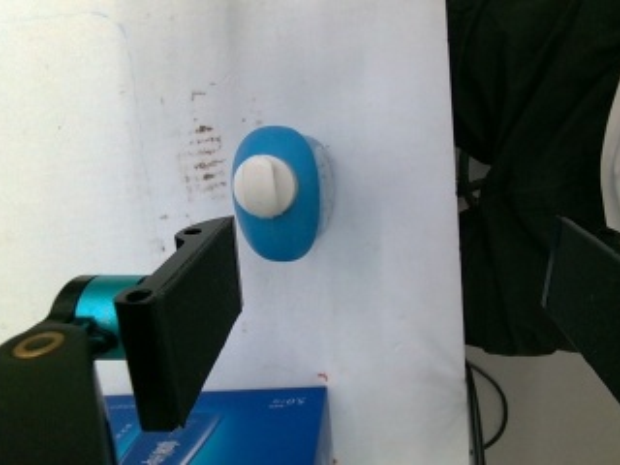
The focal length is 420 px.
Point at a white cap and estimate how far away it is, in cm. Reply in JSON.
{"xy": [264, 177], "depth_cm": 21.3}
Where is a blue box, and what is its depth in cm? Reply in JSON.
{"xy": [264, 427], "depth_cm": 36.7}
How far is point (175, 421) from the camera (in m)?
0.075
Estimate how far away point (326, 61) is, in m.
0.396
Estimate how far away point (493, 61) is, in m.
0.441
